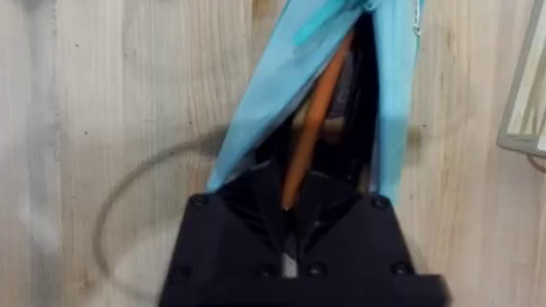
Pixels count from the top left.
- For the log: distance between the point at (13,164) and the point at (410,157)? (in mm) Leave out the unit.
= 291
- The point at (424,185) from the point at (401,205), distance? (in mm) Leave out the unit.
= 24
- Let me know the depth of the point at (497,219). (in mm) Leave out the unit.
= 263
